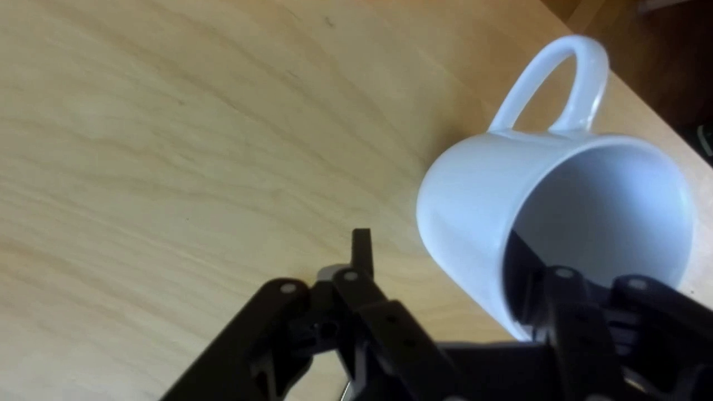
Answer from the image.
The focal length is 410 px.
**Is it the spot at (472, 371) or the spot at (435, 157) that's farther from the camera? Answer in a sentence.**
My answer is the spot at (435, 157).

**Hey, which is nearer the camera, the spot at (85, 91) or the spot at (665, 51)? Answer in a sentence.**
The spot at (85, 91) is closest.

**What's the distance between the spot at (85, 91) and the spot at (665, 51) (millimeters)? Tell me briefly.**
About 1483mm.

